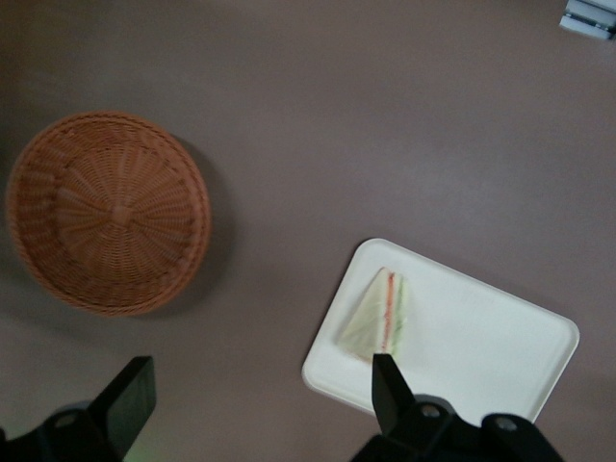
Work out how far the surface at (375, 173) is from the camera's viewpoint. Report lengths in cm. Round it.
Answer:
56 centimetres
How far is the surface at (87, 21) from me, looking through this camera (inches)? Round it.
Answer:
22 inches
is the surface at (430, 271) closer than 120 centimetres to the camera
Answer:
yes
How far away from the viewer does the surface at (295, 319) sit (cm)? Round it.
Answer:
59 centimetres
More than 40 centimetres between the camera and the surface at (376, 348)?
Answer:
yes
